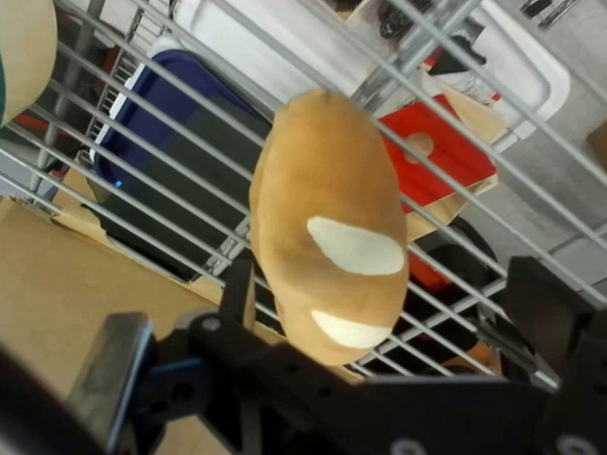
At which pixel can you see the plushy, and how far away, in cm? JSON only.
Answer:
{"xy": [331, 182], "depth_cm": 16.2}

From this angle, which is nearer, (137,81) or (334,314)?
(334,314)

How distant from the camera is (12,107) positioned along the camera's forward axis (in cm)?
17.7

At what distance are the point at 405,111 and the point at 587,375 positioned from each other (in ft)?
0.52

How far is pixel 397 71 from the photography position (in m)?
0.19

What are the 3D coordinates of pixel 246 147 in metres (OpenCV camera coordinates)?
(-0.028, -0.039, 0.226)

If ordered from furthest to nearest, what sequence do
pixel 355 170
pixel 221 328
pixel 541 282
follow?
1. pixel 355 170
2. pixel 541 282
3. pixel 221 328

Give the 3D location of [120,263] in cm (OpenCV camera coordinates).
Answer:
(-11.0, 2.2, 27.9)

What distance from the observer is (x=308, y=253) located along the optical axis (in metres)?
0.16

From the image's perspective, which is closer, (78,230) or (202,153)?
(202,153)

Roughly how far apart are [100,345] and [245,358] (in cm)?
3.5

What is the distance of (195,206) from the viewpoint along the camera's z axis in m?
0.25

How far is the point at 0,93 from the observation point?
0.16 metres

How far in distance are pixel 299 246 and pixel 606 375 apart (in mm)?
98

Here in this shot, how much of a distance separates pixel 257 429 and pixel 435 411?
0.04 metres

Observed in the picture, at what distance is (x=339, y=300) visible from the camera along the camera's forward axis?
164 mm

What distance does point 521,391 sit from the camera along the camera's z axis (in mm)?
93

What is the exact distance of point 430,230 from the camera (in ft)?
0.77
